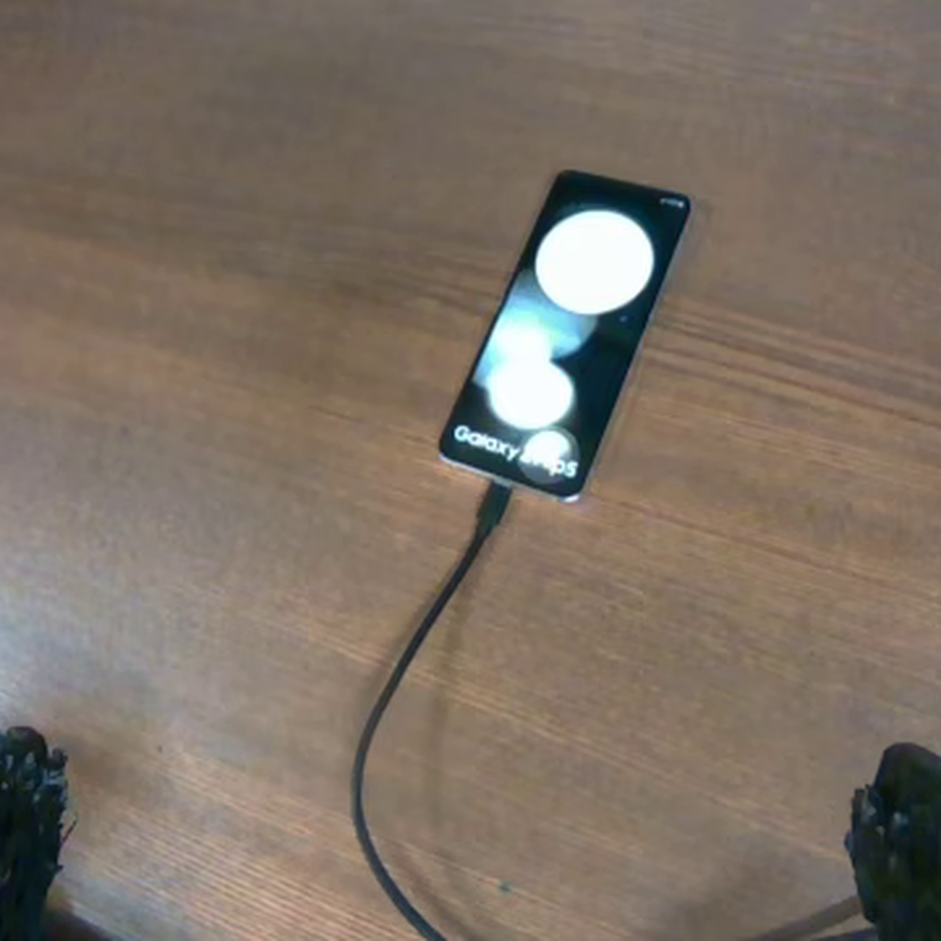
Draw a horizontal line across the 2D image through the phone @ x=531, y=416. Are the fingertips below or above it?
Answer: below
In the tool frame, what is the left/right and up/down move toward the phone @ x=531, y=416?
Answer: right by 1.1 inches / down by 2.8 inches
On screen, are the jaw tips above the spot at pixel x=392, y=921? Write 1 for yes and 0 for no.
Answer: 1
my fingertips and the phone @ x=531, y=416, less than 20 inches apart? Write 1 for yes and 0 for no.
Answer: 1
